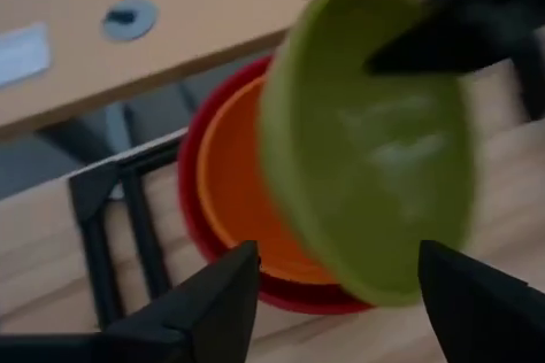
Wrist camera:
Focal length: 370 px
<question>State the distance between the gripper fingertips and the orange bowl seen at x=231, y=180. Measure in centimeters. Format: JSON</question>
<answer>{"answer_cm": 26.1}</answer>
